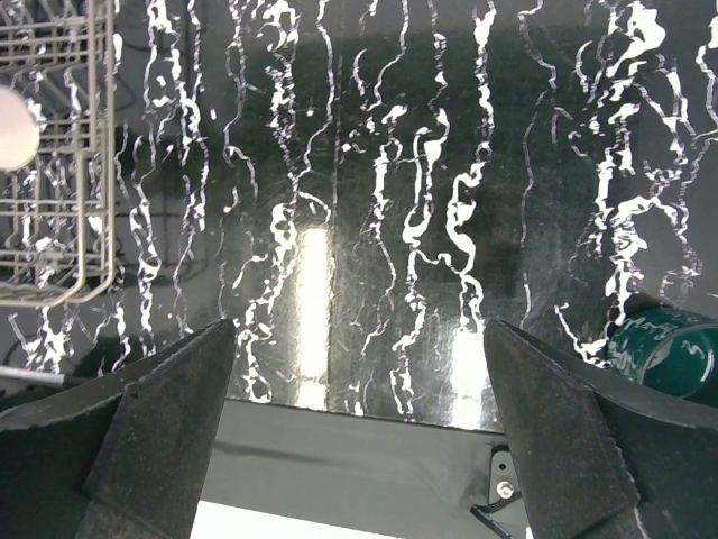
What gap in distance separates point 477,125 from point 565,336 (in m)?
0.200

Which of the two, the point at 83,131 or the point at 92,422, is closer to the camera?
the point at 92,422

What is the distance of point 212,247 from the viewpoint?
1.481 feet

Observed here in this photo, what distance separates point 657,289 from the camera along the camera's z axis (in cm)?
36.3

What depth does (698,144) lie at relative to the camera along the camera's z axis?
13.65 inches

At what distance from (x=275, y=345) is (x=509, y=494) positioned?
10.28 inches

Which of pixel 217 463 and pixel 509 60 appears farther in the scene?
pixel 217 463

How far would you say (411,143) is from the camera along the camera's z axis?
15.63 inches

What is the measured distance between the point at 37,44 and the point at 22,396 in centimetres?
39.2

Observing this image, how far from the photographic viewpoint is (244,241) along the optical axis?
44.3 cm

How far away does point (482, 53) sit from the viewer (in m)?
0.377

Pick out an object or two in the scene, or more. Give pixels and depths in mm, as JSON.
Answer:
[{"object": "rack", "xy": [56, 168], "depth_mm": 484}, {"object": "green cup", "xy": [673, 354], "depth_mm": 360}]

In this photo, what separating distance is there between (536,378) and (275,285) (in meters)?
0.358

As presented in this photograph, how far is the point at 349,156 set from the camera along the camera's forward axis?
41.1 cm

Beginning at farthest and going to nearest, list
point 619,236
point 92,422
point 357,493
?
point 357,493
point 619,236
point 92,422

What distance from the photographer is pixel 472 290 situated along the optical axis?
0.397m

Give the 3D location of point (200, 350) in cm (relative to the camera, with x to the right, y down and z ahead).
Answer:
(-4.4, 2.1, 11.9)

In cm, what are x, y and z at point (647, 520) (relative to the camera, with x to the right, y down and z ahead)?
(4.5, 3.9, 6.8)
